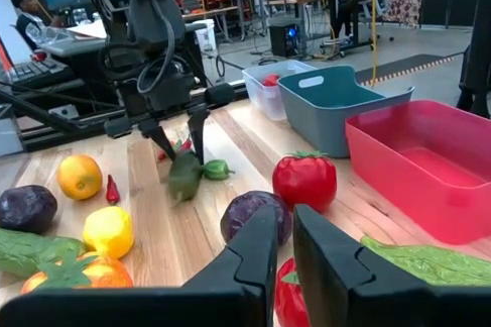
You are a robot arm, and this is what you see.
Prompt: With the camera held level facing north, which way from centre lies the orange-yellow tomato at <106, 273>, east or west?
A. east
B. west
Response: B

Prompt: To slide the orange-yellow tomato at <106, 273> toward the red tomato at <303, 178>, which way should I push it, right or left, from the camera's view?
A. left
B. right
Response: B

